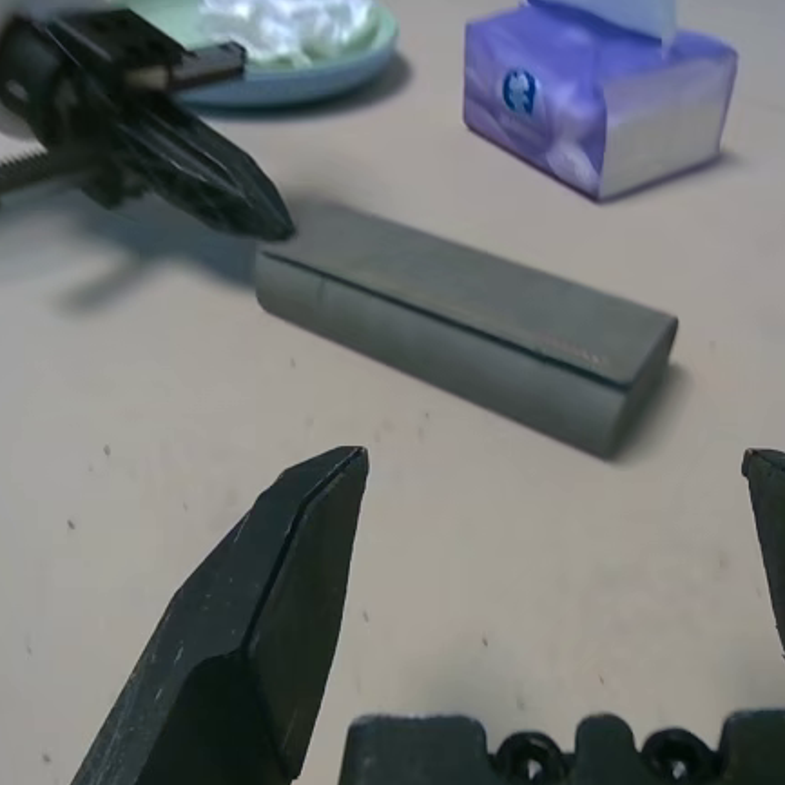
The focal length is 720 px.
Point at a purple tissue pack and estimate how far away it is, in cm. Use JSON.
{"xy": [615, 109], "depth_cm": 34.1}
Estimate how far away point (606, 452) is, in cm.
22.8
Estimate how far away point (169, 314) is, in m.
0.273
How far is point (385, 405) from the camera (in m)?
0.243
